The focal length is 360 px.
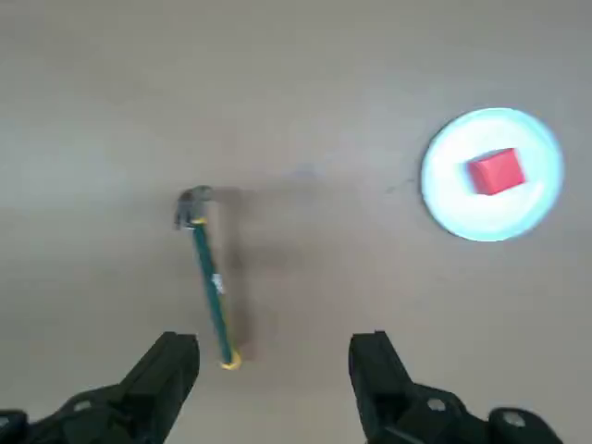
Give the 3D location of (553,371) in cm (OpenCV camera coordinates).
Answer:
(39.1, 22.4, 54.4)

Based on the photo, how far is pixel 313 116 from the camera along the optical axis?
0.52 metres

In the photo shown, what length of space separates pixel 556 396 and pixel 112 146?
2.586 feet

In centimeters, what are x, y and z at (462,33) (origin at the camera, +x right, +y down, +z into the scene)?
(22.7, -26.6, 49.0)

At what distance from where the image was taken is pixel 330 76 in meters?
0.51

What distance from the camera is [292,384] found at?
58.1cm

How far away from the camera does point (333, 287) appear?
0.55m

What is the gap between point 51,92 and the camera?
0.55 m

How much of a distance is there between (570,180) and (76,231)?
753 mm

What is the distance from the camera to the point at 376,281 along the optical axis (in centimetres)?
54.6

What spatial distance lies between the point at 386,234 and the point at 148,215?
1.208 ft

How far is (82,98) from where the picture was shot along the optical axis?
0.54 meters

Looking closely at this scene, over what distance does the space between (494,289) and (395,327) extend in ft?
0.52

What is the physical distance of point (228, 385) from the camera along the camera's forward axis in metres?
0.59

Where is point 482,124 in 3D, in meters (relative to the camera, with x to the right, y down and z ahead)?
(0.257, -0.142, 0.497)

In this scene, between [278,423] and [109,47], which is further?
[278,423]

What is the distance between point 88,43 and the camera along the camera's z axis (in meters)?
0.53

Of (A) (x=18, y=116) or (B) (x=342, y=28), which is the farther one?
(A) (x=18, y=116)

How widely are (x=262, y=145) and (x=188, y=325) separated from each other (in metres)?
0.31

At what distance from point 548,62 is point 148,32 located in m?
0.57

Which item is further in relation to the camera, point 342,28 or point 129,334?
point 129,334
